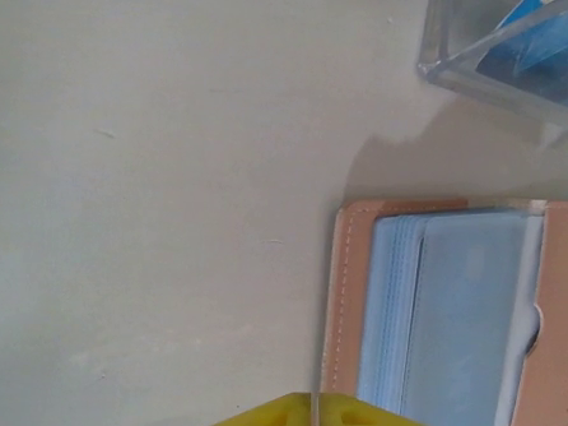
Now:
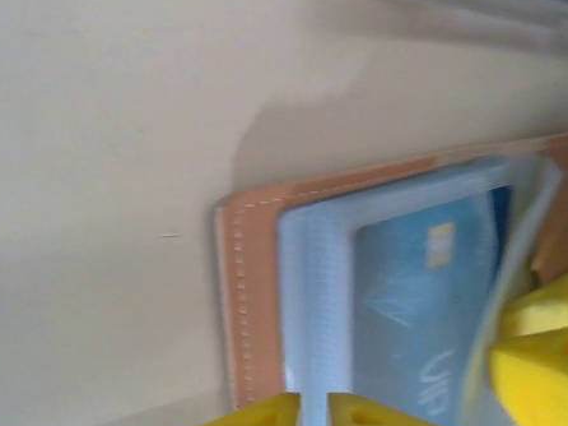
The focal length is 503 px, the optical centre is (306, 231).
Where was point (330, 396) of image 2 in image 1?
on the gripper
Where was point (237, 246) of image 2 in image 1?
[347, 240]
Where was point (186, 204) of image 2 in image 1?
[316, 208]
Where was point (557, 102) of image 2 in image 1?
[540, 167]
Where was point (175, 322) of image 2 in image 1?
[299, 294]
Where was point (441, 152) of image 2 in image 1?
[467, 193]
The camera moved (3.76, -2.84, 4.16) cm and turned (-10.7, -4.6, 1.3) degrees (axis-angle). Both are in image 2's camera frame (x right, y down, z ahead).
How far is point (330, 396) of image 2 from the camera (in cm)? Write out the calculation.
Same point in image 1: it moves with the camera, so can't triangulate
Estimated depth ≈ 8.9 cm
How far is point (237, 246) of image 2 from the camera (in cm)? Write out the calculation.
Same point in image 1: (347, 240)
Lens distortion: small
Corrected for the turn = (347, 240) rotated by (10.7, 4.6, -1.3) degrees = (388, 143)
Disparity in x = 388 − 237 = 151 px
Pixels from centre = 388 − 306 = 82 px
Depth = (focal length × move right − pixels from centre × move ahead) ÷ disparity = (503 × 3.76 − 82 × 4.16) ÷ 151 = (1891.28 − 341.12) ÷ 151 = 1550.16 ÷ 151 = 10.3 cm
